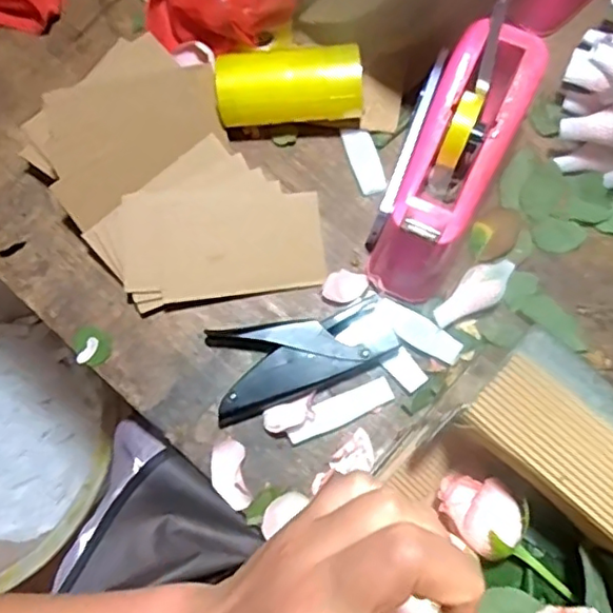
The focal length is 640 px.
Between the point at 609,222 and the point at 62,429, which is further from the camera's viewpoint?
the point at 62,429

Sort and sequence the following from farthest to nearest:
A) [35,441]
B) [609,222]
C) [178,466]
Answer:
[35,441], [609,222], [178,466]

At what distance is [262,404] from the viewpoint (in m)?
0.503

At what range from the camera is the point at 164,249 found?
0.525 m

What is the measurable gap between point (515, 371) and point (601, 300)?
0.802ft

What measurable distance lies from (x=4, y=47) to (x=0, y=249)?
19.2cm

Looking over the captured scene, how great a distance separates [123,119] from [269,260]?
0.549 ft

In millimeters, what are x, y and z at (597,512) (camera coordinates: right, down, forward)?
(146, 103, 321)

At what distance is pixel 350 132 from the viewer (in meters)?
0.570

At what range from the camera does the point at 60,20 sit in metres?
0.597

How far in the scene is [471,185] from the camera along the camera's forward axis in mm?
485

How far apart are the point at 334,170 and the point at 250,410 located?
0.221 metres

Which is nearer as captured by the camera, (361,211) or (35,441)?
(361,211)

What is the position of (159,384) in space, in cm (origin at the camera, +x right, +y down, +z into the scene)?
(-12.1, 6.4, 52.6)

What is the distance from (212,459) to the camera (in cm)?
50.0

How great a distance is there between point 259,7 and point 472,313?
1.011 ft

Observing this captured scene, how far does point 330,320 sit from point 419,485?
0.171 meters

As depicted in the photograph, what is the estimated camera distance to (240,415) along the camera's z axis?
0.503 meters

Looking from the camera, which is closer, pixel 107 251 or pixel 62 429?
pixel 107 251

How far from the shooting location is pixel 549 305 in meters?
0.529

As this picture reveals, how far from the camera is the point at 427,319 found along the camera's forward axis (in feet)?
1.686

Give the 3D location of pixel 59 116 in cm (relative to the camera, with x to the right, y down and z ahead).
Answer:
(-19.6, -15.1, 50.9)

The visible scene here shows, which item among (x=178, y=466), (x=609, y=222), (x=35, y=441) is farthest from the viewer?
(x=35, y=441)
